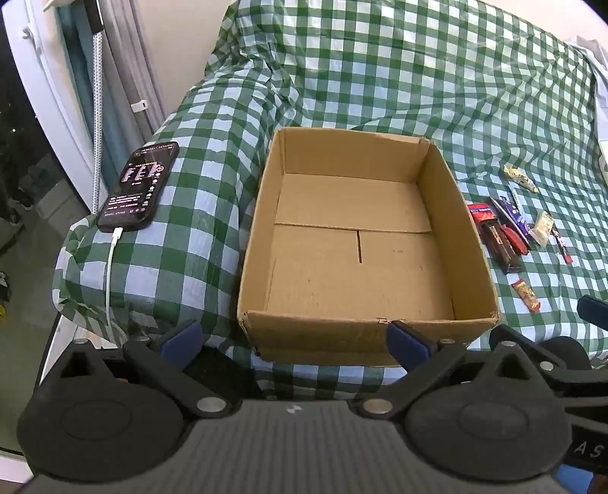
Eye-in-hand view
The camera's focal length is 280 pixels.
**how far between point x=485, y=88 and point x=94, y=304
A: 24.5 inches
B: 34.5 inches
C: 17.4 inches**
B

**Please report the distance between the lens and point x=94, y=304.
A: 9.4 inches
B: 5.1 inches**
A

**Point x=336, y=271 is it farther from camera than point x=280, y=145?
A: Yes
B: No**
B

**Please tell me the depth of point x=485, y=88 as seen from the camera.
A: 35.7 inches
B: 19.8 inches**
B

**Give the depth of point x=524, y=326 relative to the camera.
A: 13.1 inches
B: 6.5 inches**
A

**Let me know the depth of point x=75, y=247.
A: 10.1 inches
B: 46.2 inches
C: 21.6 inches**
A

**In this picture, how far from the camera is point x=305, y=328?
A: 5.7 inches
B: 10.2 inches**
B

